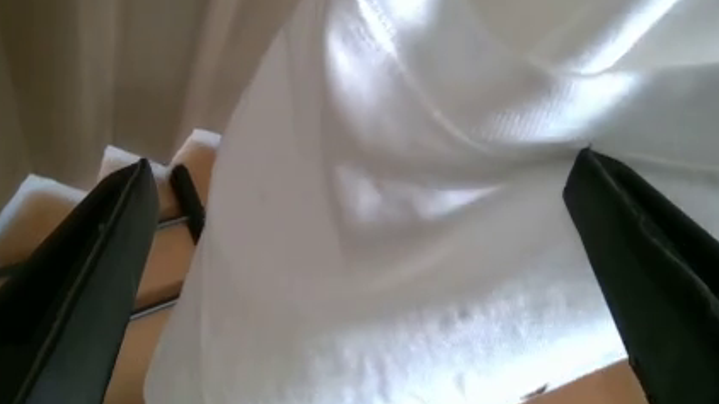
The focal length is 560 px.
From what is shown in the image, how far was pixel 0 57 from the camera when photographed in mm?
699

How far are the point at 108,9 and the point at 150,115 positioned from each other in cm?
27.1

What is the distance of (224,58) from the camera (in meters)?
0.88

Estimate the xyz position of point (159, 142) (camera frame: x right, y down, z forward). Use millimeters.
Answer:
(-381, -113, 1029)

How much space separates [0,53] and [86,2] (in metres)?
0.14

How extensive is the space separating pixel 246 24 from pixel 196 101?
19.9 cm

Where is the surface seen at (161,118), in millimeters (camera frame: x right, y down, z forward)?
(-353, -148, 962)

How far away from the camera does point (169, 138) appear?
1.02 meters

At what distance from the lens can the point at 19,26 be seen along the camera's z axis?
0.67 m

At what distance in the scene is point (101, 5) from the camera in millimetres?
685

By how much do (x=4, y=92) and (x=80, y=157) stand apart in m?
0.20

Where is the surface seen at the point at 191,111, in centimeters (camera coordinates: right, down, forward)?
(-30.2, -16.2, 97.4)

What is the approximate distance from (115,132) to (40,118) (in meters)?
0.14

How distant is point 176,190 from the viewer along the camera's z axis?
1190 mm

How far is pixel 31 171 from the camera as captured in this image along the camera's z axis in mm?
993

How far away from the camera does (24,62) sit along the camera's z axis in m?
0.73

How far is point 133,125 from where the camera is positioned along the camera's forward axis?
0.95m
